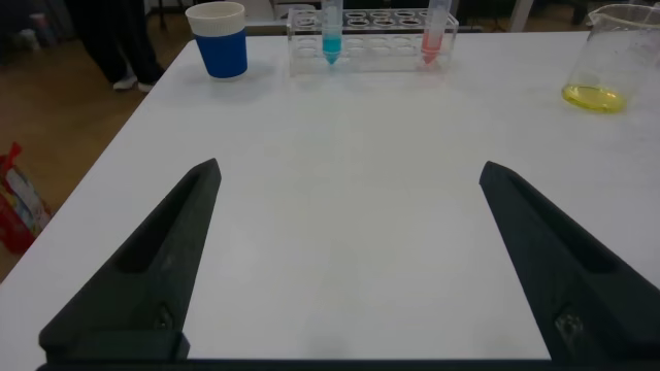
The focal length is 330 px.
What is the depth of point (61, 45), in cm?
252.3
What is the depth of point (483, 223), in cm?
28.9
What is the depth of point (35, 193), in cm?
112.9
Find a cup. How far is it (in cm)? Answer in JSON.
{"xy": [217, 19], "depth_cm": 41.8}
